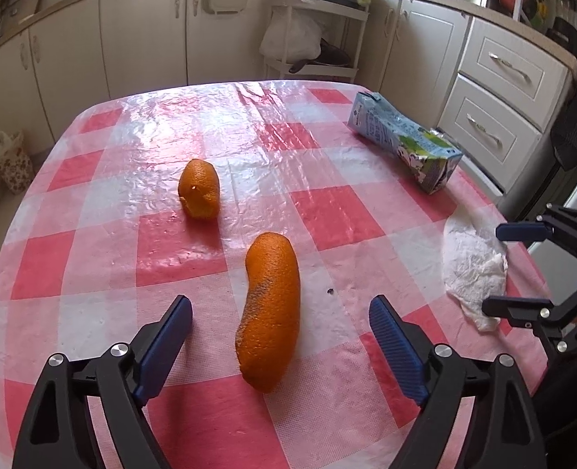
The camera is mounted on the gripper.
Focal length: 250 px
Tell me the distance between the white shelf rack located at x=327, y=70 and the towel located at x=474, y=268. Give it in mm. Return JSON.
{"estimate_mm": 968}
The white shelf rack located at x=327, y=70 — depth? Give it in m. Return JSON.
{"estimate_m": 0.847}
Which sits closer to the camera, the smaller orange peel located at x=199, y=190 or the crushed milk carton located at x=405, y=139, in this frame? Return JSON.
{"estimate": "smaller orange peel"}
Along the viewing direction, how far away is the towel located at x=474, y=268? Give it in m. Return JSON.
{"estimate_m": 0.160}
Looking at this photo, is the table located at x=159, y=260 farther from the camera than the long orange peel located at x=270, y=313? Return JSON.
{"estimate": true}
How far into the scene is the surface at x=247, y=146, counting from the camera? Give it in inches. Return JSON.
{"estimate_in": 8.7}
